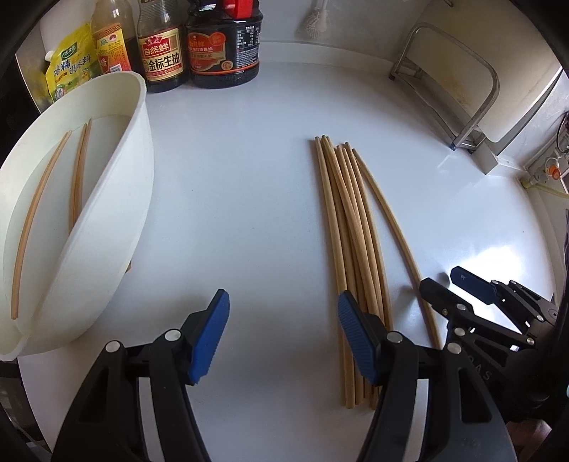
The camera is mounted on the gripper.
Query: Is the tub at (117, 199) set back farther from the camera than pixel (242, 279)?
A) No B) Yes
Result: A
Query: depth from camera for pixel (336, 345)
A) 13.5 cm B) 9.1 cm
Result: A
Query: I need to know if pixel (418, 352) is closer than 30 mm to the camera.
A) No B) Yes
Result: A
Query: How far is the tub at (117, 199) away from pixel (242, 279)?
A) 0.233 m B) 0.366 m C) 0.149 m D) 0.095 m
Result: D
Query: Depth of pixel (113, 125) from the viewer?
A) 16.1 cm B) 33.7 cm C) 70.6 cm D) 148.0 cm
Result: A
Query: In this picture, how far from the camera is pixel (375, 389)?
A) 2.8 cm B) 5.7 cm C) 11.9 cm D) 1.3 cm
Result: C
